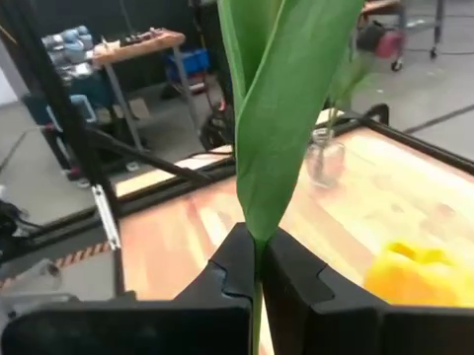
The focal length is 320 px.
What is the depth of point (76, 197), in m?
2.689
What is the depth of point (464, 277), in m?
0.125
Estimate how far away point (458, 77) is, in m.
3.172
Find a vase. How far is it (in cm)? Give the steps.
Location: (326, 151)
Endpoints: (321, 187), (328, 129)
Span in the image = √((328 − 321)² + (187 − 129)²) = 58 px
Actual span ≈ 13.4 cm
Distance from the camera = focal length × actual span ÷ span in the image = 320 × 13.4 ÷ 58 = 73.9 cm
